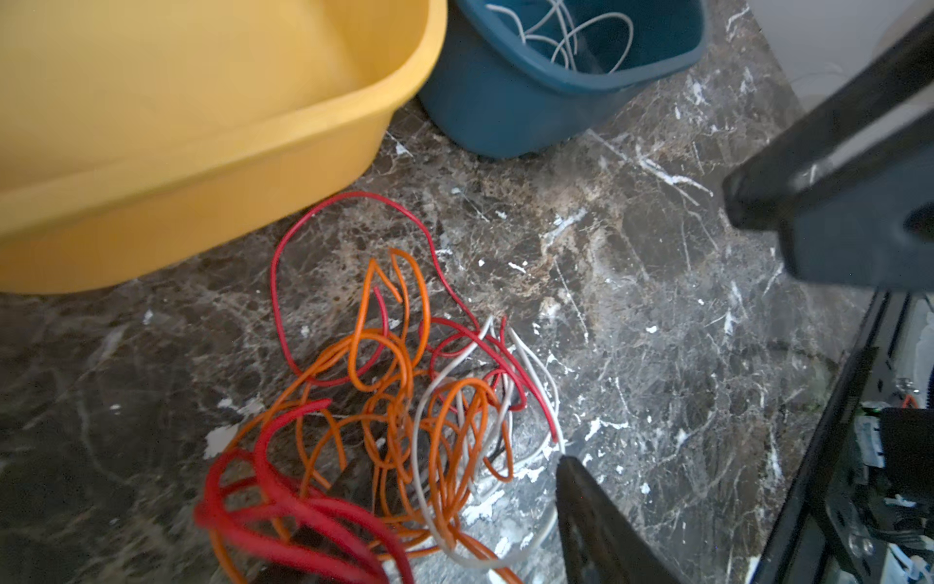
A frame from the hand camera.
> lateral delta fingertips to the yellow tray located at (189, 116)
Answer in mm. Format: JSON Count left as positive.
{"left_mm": 99}
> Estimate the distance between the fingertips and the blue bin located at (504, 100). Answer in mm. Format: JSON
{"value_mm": 126}
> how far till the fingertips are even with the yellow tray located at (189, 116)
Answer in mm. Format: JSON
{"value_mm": 75}
